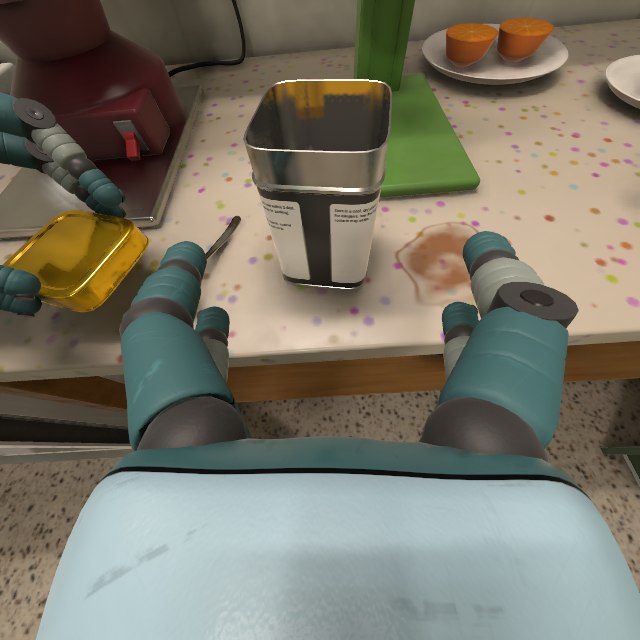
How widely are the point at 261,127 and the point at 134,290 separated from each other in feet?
0.591

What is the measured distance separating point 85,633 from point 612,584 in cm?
5.4

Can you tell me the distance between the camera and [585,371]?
2.335ft

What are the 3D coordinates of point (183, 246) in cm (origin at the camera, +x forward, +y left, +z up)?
(10.9, 5.9, 3.2)

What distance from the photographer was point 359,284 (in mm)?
210

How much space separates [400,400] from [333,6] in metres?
1.058

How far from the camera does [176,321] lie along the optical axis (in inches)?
2.68

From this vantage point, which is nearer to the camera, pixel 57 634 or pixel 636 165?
pixel 57 634

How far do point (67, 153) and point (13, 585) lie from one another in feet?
4.628

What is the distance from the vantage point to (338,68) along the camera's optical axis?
416mm

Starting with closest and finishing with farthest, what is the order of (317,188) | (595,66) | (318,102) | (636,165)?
(317,188), (318,102), (636,165), (595,66)

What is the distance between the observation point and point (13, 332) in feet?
0.706

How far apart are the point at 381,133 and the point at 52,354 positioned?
300mm

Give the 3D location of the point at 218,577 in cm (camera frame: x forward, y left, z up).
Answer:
(2.5, 1.0, -2.6)

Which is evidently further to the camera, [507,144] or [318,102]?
[507,144]

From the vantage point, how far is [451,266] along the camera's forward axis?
220 mm

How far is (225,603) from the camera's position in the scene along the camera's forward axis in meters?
0.024

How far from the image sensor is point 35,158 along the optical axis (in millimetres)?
177

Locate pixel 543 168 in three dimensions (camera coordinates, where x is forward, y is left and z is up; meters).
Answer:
(0.273, -0.244, 0.165)

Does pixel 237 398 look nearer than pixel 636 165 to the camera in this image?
No

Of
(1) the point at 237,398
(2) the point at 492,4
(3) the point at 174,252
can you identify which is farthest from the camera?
(1) the point at 237,398

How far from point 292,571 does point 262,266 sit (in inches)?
8.93

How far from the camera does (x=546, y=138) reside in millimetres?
297
